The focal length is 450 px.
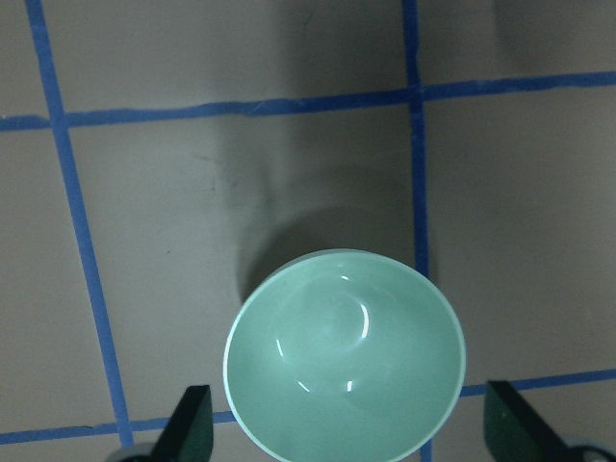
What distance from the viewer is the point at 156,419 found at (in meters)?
0.36

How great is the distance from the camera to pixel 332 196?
317mm

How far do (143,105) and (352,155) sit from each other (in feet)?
0.46

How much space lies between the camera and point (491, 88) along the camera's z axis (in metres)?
0.30

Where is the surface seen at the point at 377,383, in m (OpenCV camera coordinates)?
(0.045, 0.112, 0.327)

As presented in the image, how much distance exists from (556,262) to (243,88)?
264mm

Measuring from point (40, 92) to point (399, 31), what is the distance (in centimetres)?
23.2

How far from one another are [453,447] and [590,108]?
11.31 inches

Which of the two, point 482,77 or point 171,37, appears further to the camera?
point 482,77

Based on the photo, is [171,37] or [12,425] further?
[12,425]

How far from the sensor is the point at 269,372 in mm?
315

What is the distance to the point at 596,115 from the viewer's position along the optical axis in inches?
12.31

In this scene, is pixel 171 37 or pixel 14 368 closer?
pixel 171 37

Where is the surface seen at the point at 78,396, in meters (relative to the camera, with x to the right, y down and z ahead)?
(-0.183, 0.128, 0.346)

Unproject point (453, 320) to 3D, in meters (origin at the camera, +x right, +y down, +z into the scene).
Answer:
(0.084, 0.055, 0.273)

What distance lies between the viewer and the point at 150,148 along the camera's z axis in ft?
0.98

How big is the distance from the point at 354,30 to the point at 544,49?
12.8 centimetres

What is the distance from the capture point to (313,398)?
327 mm

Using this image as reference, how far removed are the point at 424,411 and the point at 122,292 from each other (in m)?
0.23

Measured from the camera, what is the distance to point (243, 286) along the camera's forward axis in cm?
33.1

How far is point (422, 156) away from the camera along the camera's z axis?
31.3 centimetres
